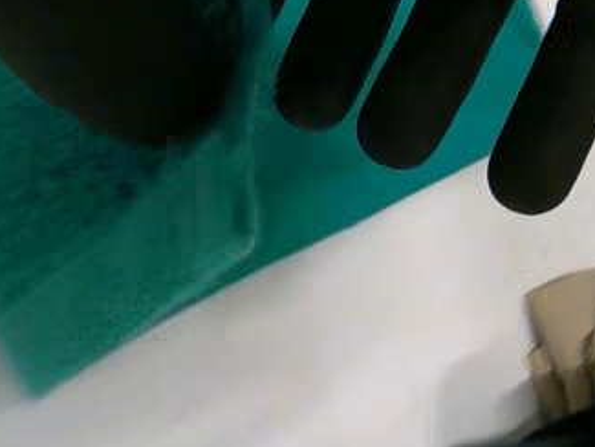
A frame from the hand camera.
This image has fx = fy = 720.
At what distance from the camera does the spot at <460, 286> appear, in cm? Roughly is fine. Somewhere near 29 cm.
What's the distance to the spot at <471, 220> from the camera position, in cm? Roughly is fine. Its depth is about 31 cm.
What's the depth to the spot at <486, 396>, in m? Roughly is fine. Looks like 0.29 m.
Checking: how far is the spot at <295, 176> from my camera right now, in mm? 252 mm or so.
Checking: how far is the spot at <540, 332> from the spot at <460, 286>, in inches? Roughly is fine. Roughly 2 in in a straight line.
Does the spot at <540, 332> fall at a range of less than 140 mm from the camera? no
